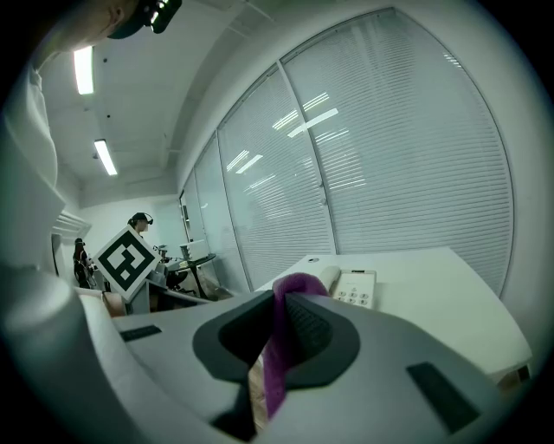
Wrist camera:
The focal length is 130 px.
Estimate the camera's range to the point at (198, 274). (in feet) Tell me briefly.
11.2 feet, roughly.
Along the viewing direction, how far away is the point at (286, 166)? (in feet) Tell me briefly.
Depth: 2.9 feet.
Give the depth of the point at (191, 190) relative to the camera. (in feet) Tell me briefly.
8.3 feet.
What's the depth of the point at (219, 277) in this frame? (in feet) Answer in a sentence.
The depth is 7.3 feet.
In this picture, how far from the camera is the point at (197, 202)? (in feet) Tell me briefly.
Depth: 7.6 feet.
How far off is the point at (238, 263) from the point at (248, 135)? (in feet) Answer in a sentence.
The distance is about 4.8 feet.
